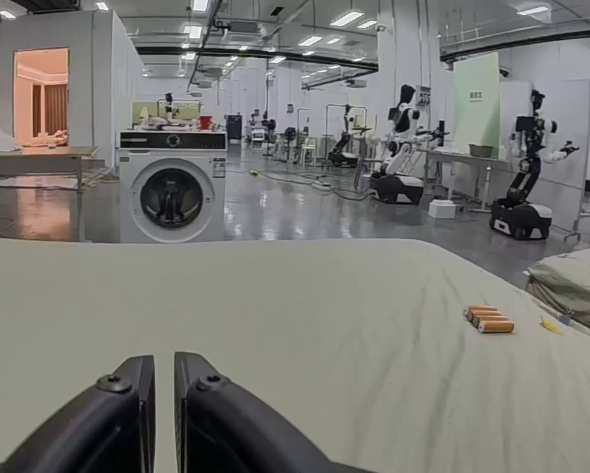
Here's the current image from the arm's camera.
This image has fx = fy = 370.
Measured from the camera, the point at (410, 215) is 14.3 feet away.
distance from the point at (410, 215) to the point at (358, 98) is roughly 16.2 feet
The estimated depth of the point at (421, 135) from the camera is 16.0 feet.
